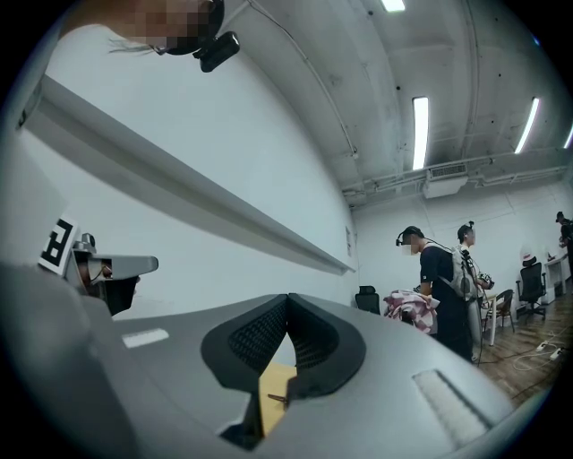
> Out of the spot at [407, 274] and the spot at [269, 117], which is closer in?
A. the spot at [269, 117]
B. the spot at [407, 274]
A
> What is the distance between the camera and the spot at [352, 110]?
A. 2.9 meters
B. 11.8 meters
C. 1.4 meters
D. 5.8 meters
C
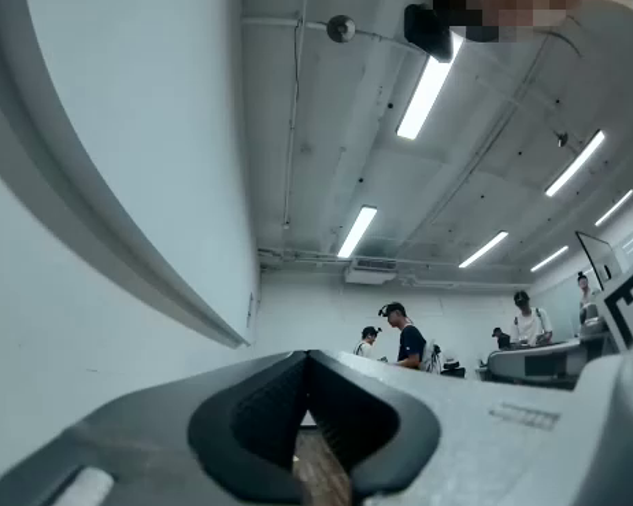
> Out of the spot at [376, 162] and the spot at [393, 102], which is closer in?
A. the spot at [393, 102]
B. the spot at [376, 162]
A
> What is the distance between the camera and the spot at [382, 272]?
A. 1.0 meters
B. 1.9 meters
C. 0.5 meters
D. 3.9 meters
D
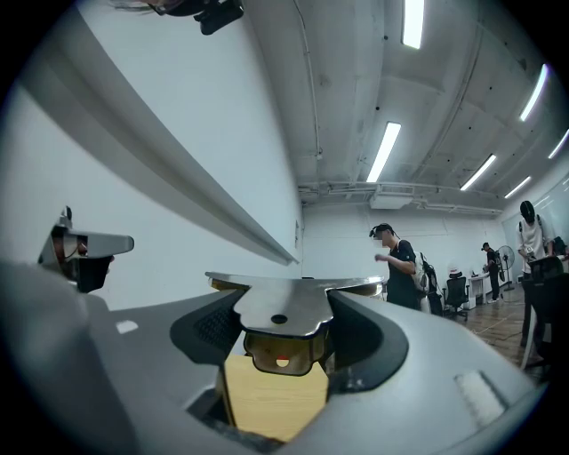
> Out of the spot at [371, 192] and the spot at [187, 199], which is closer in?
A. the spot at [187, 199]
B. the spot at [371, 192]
A
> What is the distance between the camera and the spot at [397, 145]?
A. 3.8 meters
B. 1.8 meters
B
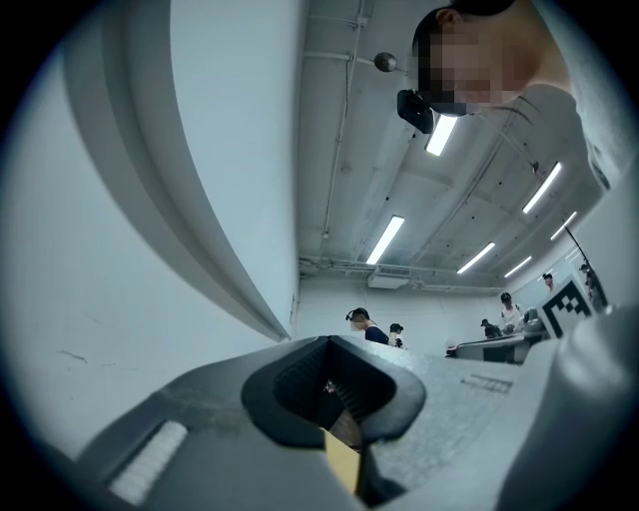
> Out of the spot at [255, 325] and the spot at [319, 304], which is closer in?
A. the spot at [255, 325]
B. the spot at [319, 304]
A
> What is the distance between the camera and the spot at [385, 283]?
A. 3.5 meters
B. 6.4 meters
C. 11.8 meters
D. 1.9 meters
A
